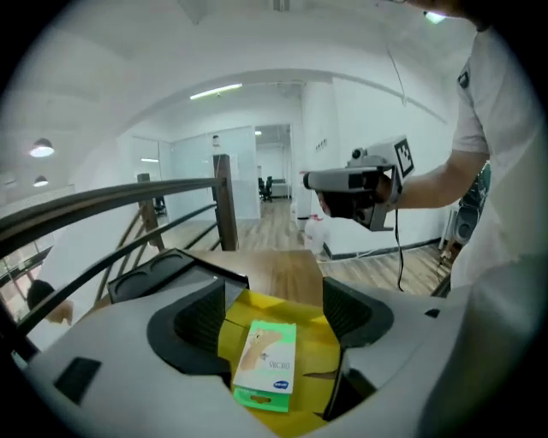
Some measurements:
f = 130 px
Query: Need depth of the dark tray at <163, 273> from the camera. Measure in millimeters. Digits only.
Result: 214
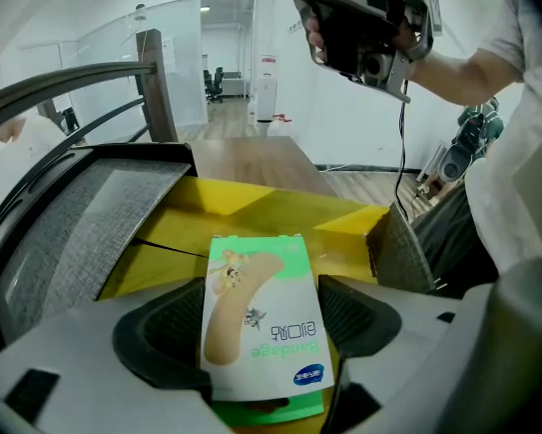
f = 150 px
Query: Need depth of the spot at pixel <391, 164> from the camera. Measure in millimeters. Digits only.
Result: 1921
